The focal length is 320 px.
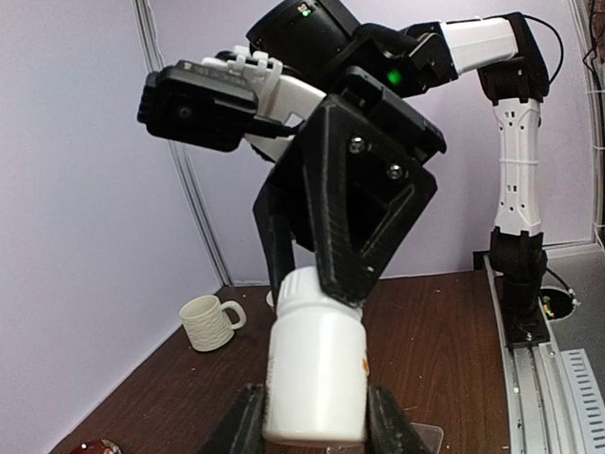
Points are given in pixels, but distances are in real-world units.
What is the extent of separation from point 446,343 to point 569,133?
0.497 m

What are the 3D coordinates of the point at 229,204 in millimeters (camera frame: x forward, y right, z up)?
(879, -205, 63)

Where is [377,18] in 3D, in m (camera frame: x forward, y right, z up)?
(0.561, 0.153, 0.435)

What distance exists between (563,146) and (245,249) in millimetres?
849

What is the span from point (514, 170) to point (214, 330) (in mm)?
598

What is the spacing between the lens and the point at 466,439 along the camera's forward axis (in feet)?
0.918

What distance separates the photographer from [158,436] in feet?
1.324

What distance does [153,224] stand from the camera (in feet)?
2.522

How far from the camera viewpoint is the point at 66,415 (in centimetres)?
44.4

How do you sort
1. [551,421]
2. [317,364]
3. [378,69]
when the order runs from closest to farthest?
[317,364]
[378,69]
[551,421]

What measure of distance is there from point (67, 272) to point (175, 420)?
1.218 ft

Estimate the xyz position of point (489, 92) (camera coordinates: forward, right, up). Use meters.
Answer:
(0.368, 0.258, 0.190)

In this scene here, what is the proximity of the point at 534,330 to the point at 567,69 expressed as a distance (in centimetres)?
51.0

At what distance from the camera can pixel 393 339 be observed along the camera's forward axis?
19.62 inches

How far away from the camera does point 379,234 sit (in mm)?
117

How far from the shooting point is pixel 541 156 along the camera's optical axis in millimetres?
524

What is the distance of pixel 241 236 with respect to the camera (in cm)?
90.5

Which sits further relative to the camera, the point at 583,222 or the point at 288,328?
the point at 583,222

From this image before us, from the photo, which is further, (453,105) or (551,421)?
(453,105)

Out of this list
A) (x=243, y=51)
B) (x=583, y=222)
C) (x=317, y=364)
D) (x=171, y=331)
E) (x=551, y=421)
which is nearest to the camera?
(x=317, y=364)

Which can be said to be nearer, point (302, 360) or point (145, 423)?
point (302, 360)

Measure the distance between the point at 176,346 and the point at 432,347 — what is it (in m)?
0.536

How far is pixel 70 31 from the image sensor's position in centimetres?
55.2
